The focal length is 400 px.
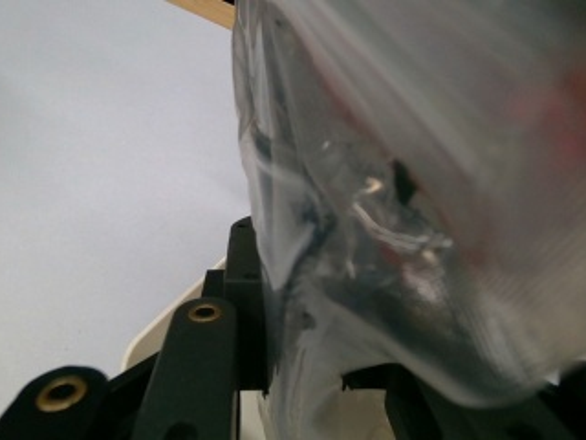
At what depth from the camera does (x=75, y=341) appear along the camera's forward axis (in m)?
0.261

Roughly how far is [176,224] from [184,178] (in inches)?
1.94

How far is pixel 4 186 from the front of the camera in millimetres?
330

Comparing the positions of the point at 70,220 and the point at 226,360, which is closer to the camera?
the point at 226,360

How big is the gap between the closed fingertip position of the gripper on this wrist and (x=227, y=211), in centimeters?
22.6

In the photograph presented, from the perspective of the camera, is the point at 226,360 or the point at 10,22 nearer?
the point at 226,360

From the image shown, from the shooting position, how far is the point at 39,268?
0.289m

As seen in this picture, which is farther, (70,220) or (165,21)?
(165,21)

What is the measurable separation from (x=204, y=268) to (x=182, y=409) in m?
0.256

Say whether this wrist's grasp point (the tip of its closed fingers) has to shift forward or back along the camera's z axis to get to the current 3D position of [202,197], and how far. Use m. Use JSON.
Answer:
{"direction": "forward", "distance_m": 0.226}

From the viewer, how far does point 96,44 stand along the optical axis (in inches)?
17.98

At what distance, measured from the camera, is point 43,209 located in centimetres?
31.9

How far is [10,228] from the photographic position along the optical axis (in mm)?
307

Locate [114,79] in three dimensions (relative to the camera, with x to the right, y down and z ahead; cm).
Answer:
(-19.6, -15.4, 42.2)

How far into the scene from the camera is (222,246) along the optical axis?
0.313 m

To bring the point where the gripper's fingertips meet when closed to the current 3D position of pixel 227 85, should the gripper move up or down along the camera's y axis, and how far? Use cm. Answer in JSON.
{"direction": "up", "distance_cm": 15.2}

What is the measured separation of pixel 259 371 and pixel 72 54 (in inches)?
19.52

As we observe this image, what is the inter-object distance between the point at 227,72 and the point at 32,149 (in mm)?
216

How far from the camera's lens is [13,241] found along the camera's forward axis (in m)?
0.300

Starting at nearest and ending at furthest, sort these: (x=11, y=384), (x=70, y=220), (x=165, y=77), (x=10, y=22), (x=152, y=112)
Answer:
(x=11, y=384)
(x=70, y=220)
(x=152, y=112)
(x=165, y=77)
(x=10, y=22)

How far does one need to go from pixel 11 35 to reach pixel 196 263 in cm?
40.6

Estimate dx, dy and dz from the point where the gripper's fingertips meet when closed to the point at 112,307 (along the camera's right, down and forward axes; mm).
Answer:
(-130, 56, 164)

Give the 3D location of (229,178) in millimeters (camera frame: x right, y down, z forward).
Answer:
(-57, -37, 352)

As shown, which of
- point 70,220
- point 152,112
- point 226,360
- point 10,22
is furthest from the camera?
point 10,22

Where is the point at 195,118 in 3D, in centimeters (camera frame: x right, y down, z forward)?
(-9.9, -10.3, 39.5)

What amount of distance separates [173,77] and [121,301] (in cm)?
26.3

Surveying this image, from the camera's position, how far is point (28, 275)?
28.4 centimetres
